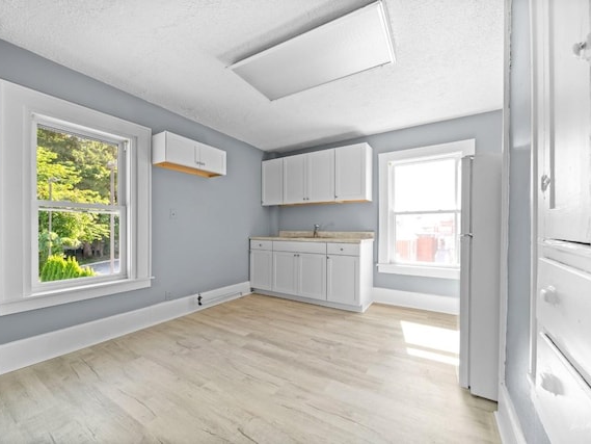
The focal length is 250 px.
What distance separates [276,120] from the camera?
319 cm

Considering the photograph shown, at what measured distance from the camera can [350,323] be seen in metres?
2.73

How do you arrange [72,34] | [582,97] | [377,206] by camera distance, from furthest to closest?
[377,206]
[72,34]
[582,97]

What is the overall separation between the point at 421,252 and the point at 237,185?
2.82m

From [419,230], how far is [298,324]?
2.02 metres

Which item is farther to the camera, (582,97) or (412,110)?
(412,110)

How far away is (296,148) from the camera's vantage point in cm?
428

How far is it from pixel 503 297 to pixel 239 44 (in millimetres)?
2418

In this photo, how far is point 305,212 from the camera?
422 cm

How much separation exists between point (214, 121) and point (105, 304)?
2.35 meters

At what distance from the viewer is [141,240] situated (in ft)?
8.82

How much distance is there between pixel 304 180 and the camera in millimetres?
3872

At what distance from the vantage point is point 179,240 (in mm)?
3073

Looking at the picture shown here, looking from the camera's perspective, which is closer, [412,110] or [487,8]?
[487,8]

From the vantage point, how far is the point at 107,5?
63.0 inches

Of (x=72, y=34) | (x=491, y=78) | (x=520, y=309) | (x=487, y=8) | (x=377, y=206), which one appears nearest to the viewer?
(x=520, y=309)

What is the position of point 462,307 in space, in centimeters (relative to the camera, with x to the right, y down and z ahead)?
(109, 55, 160)

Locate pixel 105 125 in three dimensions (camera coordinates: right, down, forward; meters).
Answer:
(-1.79, -0.91, 2.42)

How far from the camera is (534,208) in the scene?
0.87m

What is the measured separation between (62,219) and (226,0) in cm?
223

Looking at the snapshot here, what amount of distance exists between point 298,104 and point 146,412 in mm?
2870

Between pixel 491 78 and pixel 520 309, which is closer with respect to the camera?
pixel 520 309

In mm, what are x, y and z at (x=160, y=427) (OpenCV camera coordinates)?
(-709, 1084, 1342)
